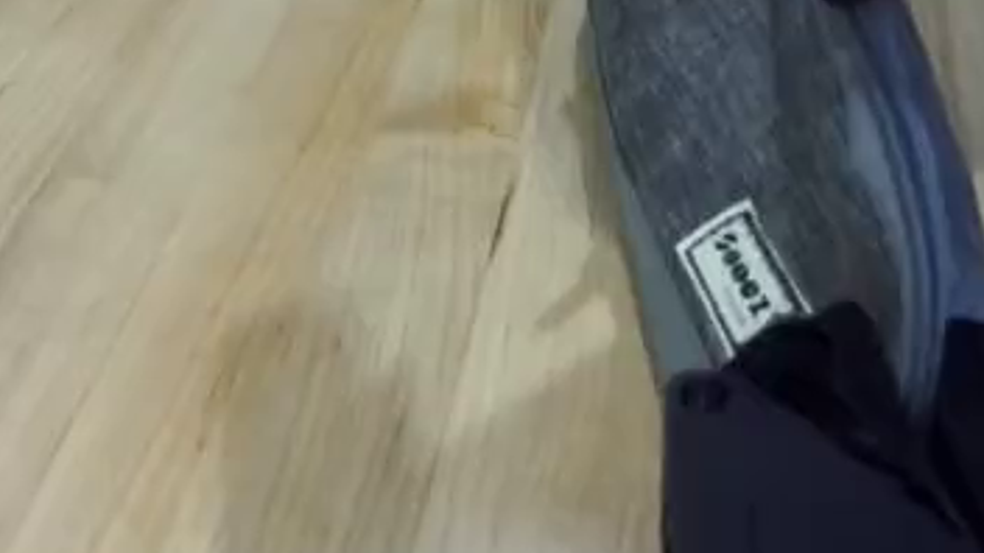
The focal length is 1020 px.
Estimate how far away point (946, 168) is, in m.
0.196
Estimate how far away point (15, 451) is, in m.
0.242
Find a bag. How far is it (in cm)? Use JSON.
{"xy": [786, 163], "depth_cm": 22.0}
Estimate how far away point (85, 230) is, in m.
0.288
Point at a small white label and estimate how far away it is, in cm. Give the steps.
Position in the image: (750, 297)
Edge pixels: (699, 296), (776, 255)
Apparent size = √((776 − 699)² + (296 − 255)²) = 87 px
True size ≈ 1.9 cm
Depth = focal length × true size / apparent size = 1020 × 1.9 / 87 = 22.3 cm
